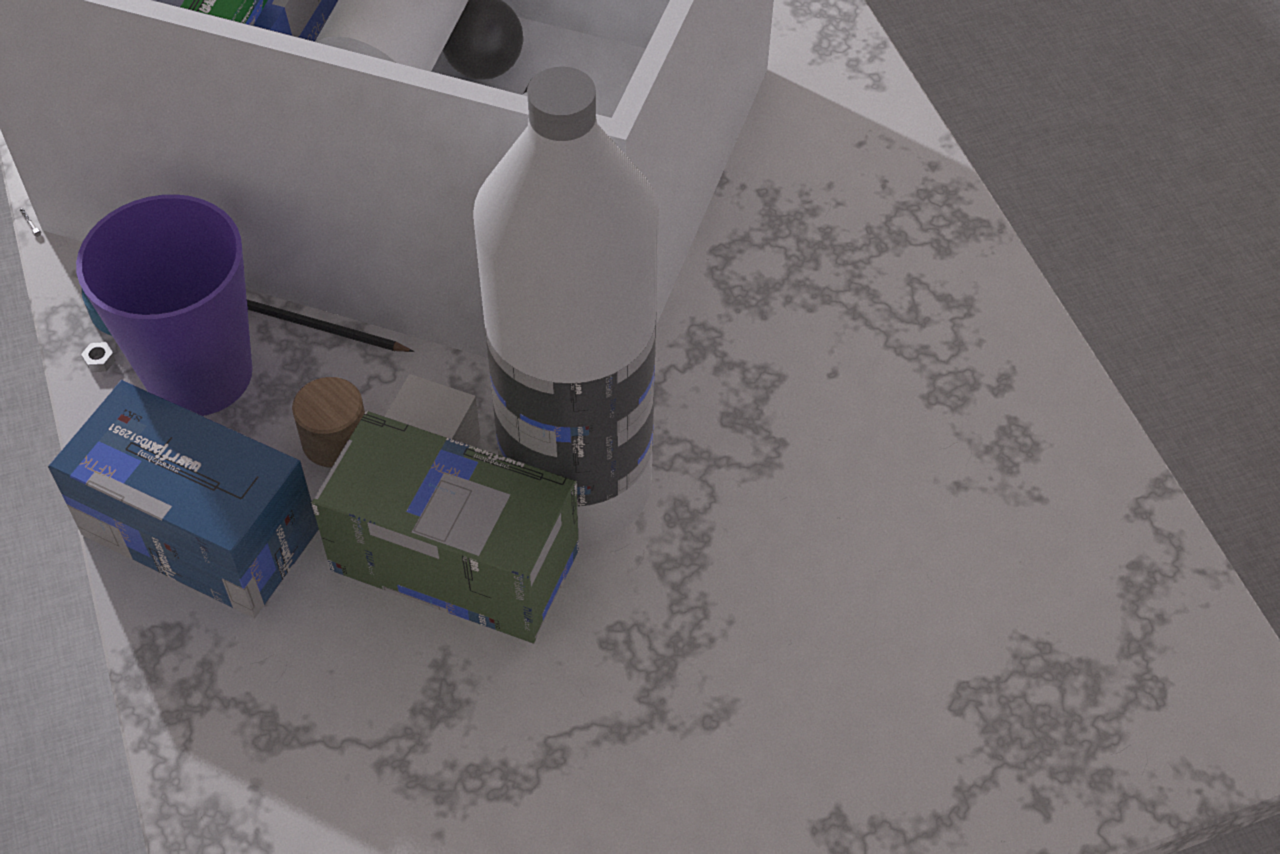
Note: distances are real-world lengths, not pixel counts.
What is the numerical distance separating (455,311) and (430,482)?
149 millimetres

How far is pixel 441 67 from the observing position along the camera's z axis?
3.928 feet

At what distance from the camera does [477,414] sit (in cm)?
100.3

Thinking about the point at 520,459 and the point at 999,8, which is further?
the point at 999,8

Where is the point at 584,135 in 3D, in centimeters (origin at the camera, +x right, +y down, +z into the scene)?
(-2.4, -12.9, 75.8)

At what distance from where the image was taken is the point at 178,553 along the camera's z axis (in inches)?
36.60

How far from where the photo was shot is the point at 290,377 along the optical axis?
104.7cm

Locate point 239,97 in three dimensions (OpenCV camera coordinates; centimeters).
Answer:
(-21.8, -17.9, 93.6)

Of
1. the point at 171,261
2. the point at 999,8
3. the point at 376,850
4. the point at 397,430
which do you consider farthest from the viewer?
the point at 999,8

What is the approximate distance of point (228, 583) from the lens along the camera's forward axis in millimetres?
929

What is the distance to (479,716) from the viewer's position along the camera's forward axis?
920 millimetres

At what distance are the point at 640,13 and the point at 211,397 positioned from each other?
40.6cm

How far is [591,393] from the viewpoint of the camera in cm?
86.4

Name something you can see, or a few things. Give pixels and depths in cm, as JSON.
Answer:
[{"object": "pencil", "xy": [326, 326], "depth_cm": 106.1}, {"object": "ball", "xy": [485, 40], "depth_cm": 114.8}]

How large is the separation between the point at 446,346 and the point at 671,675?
263 mm

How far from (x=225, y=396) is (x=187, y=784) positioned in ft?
0.791

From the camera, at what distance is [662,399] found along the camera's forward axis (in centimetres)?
104.0

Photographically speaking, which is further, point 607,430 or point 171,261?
point 171,261
